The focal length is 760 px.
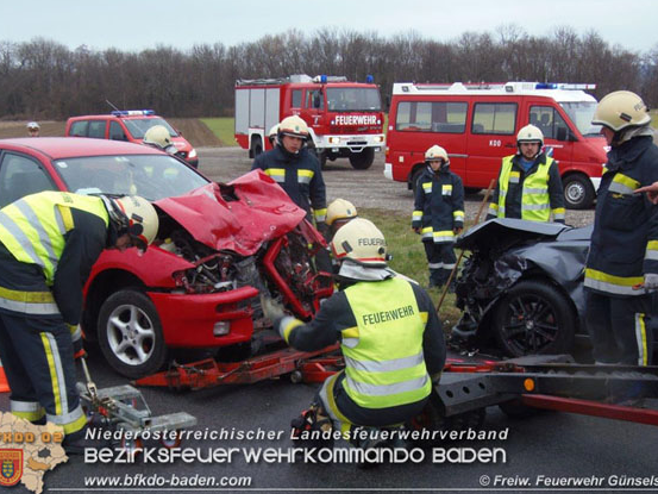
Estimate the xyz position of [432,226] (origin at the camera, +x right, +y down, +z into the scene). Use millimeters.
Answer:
(1199, -234, 8742)

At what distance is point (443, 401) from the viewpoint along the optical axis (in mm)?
4310

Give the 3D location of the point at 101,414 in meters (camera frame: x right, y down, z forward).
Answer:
(-1.36, 1.01, 4.55)

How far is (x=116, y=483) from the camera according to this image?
13.6 feet

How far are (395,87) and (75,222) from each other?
14.6m

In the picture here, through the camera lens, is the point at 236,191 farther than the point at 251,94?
No

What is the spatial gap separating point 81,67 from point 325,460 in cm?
7817

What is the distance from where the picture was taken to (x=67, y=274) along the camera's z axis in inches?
169

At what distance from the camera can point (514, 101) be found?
52.5 feet

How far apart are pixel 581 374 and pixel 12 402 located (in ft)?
11.0

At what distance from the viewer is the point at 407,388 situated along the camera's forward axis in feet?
12.9

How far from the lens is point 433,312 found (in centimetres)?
413

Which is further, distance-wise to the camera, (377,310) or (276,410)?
(276,410)

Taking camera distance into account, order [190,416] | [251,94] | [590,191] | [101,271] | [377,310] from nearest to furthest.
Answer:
[377,310]
[190,416]
[101,271]
[590,191]
[251,94]

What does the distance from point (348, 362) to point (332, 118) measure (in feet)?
66.1

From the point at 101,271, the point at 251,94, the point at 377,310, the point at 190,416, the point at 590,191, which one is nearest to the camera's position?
the point at 377,310

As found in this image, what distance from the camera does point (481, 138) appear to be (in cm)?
1651

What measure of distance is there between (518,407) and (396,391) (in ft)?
4.66

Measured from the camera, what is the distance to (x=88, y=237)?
4.31 meters

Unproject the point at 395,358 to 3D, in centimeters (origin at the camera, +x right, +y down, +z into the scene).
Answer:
(34, 57, 387)

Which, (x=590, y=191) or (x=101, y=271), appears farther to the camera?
(x=590, y=191)

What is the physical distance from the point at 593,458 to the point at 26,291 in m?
3.38

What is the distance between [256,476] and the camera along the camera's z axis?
4.23 metres
